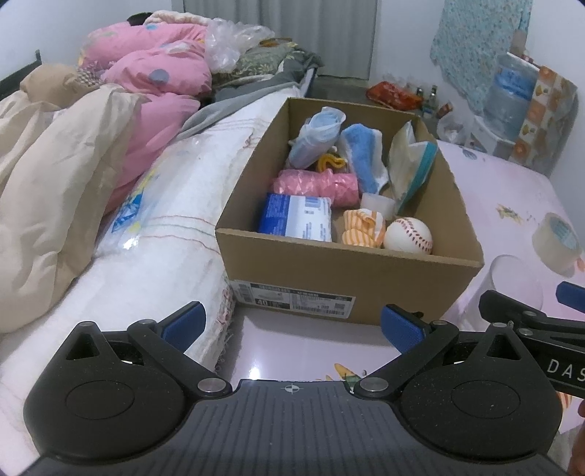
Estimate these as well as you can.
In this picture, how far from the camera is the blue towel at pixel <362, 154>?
35.9 centimetres.
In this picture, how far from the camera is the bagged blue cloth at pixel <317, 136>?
33.8 centimetres.
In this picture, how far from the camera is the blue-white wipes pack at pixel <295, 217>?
28.3 centimetres.
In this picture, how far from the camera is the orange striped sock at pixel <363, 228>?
30.2 centimetres.
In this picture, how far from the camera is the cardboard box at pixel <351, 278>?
20.9 centimetres.
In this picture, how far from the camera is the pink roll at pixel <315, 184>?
34.4 centimetres.
